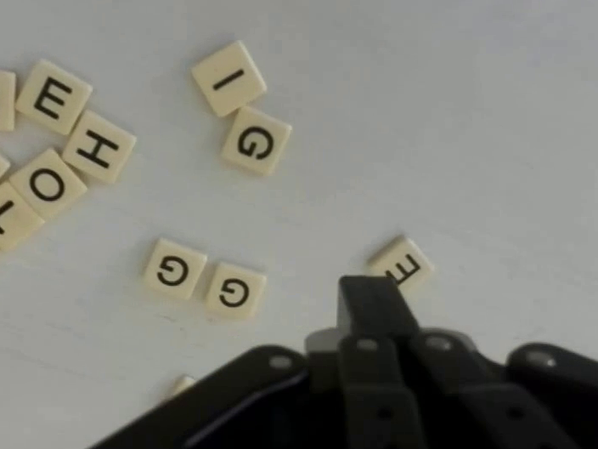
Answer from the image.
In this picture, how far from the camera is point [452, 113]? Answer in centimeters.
approx. 21.7 cm
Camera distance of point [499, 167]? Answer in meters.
approx. 0.226 m
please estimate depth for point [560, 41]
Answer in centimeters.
approx. 21.3 cm
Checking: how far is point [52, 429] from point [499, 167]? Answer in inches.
approx. 7.8 in
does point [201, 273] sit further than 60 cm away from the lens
nope
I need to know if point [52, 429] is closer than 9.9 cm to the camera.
nope
